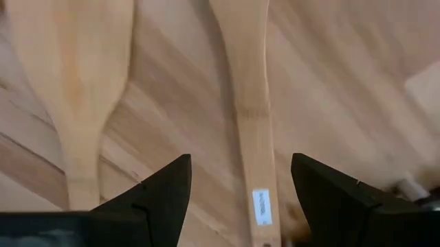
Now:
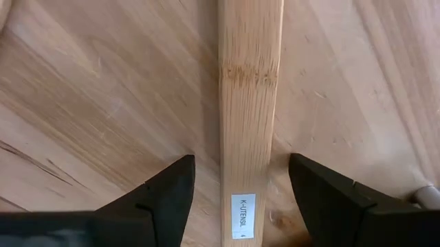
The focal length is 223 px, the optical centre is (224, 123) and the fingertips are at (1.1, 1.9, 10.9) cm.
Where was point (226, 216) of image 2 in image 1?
[250, 207]
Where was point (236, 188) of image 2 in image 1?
[254, 185]
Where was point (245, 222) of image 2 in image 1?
[264, 212]
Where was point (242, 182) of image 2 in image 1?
[258, 180]
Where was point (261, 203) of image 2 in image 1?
[274, 197]
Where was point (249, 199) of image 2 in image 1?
[265, 193]
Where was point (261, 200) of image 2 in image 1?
[274, 194]
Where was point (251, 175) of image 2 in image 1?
[264, 175]
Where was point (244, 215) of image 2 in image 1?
[263, 206]
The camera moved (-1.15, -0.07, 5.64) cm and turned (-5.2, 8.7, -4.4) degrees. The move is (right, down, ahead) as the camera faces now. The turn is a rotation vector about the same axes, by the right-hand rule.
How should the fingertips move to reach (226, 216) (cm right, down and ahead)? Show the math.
In image 1: (250, 207)
Lens distortion: small
Corrected for the turn = (250, 207) rotated by (5.2, -8.7, 4.4) degrees = (210, 185)
Disparity in y = 185 - 216 = -31 px
Pixels from centre = 185 - 123 = 62 px
Depth = (focal length * move down - pixels from centre * move ahead) / disparity = (223 * (-0.07) - 62 * 5.64) / (-31) = (-15.61 - 349.68) / (-31) = -365.29 / (-31) = 11.8 cm
Right of the camera = (x - centre x) * depth / focal length = (226 - 224) * 11.8 / 223 = 0.1 cm
Down from the camera = (y - centre y) * depth / focal length = (216 - 123) * 11.8 / 223 = 4.9 cm
Offset = (right, down, depth) - fingertips = (0.1, 4.9, 11.8) - (1.1, 1.9, 10.9) = (-1.0, 3.0, 0.9) cm
Between the fingers? no
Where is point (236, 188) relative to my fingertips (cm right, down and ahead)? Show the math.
In image 1: (254, 185)
Lens distortion: small
Corrected for the turn = (254, 185) rotated by (5.2, -8.7, 4.4) degrees = (216, 164)
Disparity in y = 164 - 188 = -24 px
Pixels from centre = 164 - 123 = 41 px
Depth = (focal length * move down - pixels from centre * move ahead) / disparity = (223 * (-0.07) - 41 * 5.64) / (-24) = (-15.61 - 231.24) / (-24) = -246.85 / (-24) = 10.3 cm
Right of the camera = (x - centre x) * depth / focal length = (236 - 224) * 10.3 / 223 = 0.6 cm
Down from the camera = (y - centre y) * depth / focal length = (188 - 123) * 10.3 / 223 = 3.0 cm
Offset = (right, down, depth) - fingertips = (0.6, 3.0, 10.3) - (1.1, 1.9, 10.9) = (-0.5, 1.1, -0.6) cm
Between the fingers? yes
